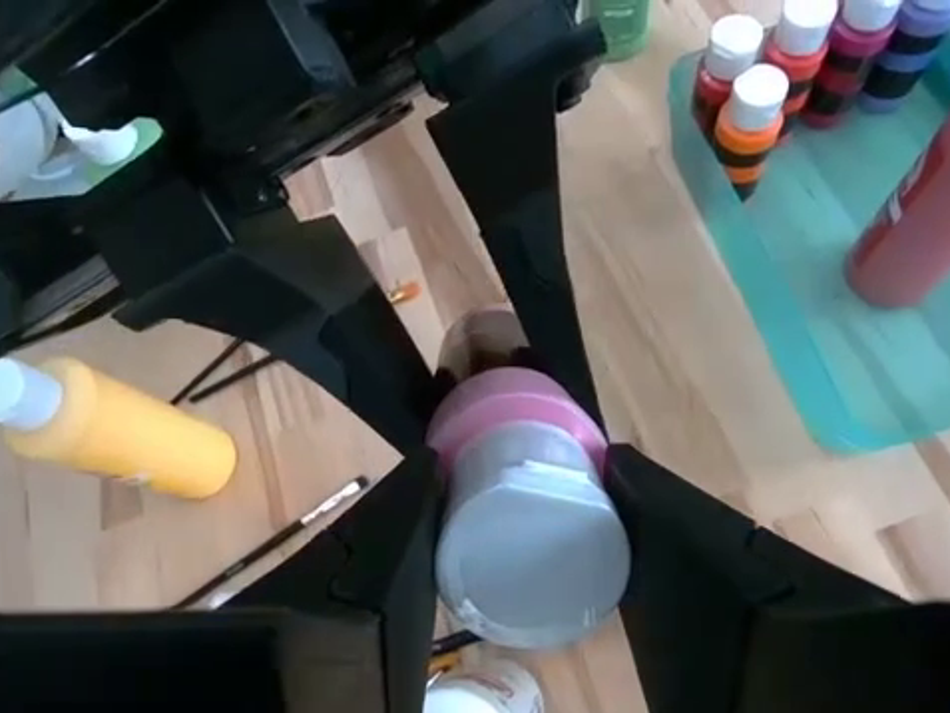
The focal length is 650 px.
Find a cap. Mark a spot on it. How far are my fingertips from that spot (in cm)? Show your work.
Where the fingertips would meet: at (530, 468), depth: about 10.9 cm
Cap: at (12, 391), depth: about 27.8 cm
Forward = object depth - fingertip depth = 27.8 - 10.9 = 16.9 cm
Right of the fingertips: about -20.8 cm
Down from the fingertips: about -0.4 cm
Total distance = sqrt(forward^2 + right^2 + down^2) = sqrt(16.9^2 + (-20.8)^2 + (-0.4)^2) = 26.8 cm
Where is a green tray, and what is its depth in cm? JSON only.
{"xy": [895, 375], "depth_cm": 36.9}
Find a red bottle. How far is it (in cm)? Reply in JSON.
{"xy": [729, 56], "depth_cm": 35.1}
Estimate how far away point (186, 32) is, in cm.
9.6
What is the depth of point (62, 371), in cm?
30.3
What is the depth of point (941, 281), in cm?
35.4
